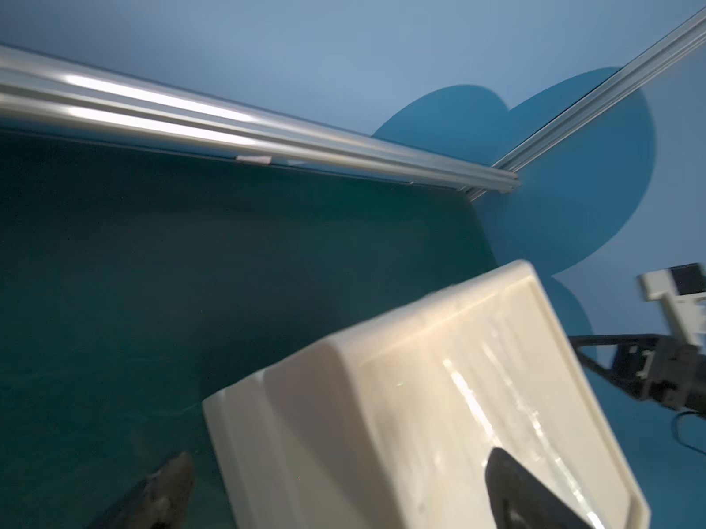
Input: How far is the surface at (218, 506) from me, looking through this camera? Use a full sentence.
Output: The distance between the lens and the surface at (218, 506) is 23.1 cm.
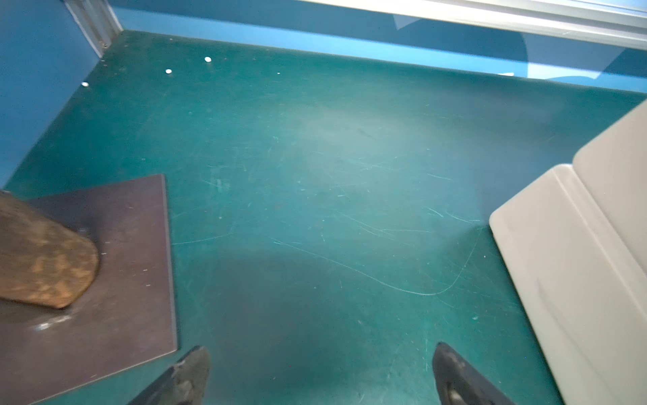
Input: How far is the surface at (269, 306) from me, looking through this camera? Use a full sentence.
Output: The distance between the lens and the surface at (269, 306) is 16.5 cm.
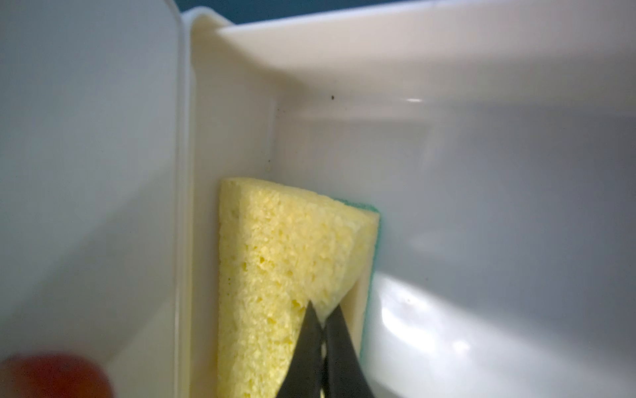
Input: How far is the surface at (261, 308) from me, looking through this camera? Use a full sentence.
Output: The distance between the lens and the surface at (261, 308) is 9.9 cm.
